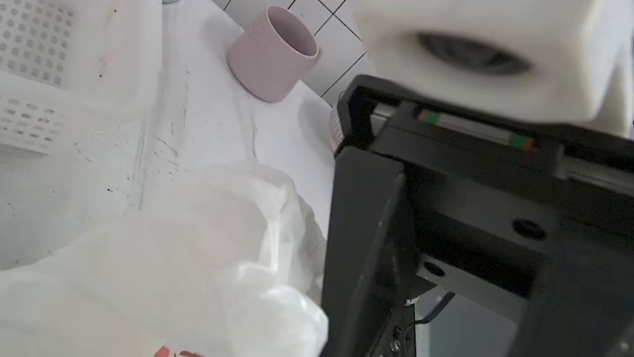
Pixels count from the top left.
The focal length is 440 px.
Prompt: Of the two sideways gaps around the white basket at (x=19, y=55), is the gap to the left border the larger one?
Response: no

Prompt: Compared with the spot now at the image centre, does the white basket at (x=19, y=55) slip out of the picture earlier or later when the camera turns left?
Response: later

